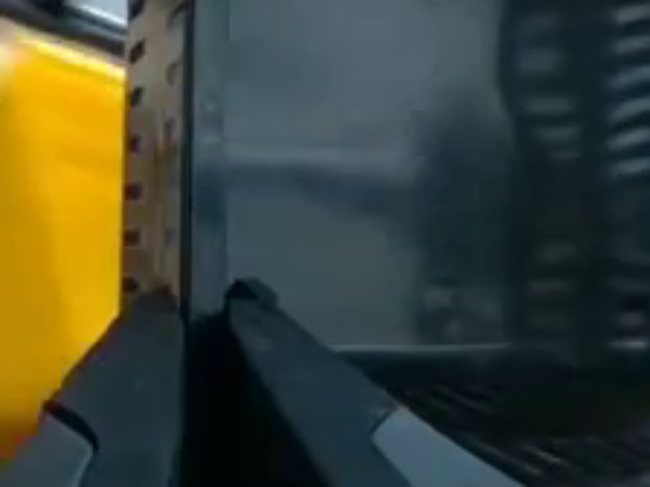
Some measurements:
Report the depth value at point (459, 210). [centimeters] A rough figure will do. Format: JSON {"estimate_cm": 22}
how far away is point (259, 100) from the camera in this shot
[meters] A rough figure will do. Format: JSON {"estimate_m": 0.19}
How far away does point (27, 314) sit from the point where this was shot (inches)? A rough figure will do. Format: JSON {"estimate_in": 10}
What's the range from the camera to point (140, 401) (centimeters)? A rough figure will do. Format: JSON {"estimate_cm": 8}
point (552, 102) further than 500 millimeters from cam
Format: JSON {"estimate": false}
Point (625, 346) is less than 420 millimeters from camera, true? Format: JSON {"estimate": true}
